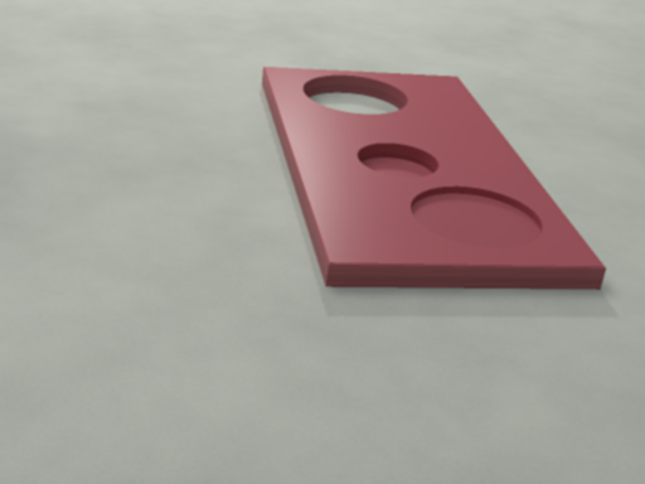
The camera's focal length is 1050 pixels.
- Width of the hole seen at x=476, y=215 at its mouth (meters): 0.047
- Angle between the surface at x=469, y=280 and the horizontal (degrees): 90
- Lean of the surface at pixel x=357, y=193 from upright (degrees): 90
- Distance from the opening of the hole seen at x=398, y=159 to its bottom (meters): 0.007
